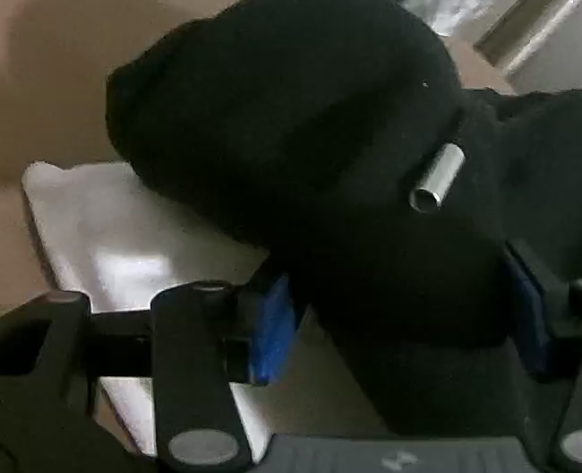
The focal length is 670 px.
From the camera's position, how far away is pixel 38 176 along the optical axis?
23.1cm

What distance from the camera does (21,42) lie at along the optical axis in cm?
28.0

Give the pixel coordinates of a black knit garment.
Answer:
(316, 118)

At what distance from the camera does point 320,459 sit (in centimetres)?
6.9

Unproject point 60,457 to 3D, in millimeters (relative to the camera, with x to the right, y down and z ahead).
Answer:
(-26, 25, 68)

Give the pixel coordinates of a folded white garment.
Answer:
(110, 226)

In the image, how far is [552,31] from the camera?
3.272 feet

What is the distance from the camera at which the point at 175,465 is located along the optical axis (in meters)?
0.069

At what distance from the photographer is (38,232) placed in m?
0.220

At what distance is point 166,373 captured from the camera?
85 mm

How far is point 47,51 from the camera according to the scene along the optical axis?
0.288m

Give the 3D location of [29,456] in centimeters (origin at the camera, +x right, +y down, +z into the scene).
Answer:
(-3.0, 2.5, 6.8)
